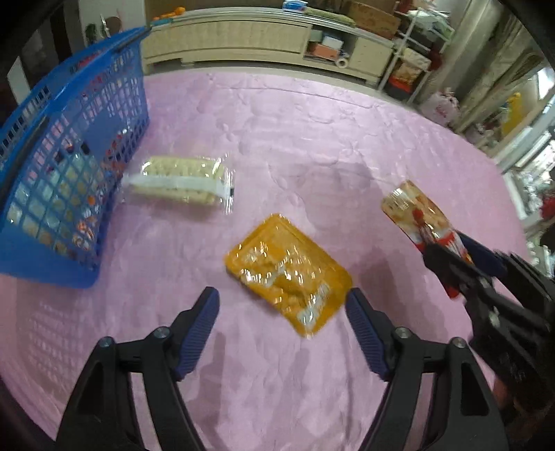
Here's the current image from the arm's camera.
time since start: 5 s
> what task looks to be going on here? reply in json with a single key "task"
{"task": "picking up or sorting small wrapped packets on a table"}
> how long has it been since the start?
5 seconds
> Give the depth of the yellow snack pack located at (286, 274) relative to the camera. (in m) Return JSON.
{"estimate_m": 0.157}
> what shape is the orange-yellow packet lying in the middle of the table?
it's roughly rectangular.
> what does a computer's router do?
passes data between networks
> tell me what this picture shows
a pink-covered table with small shiny packets and a blue basket on it, black gripper fingers at the bottom, and another black gripper holding a packet on the right.
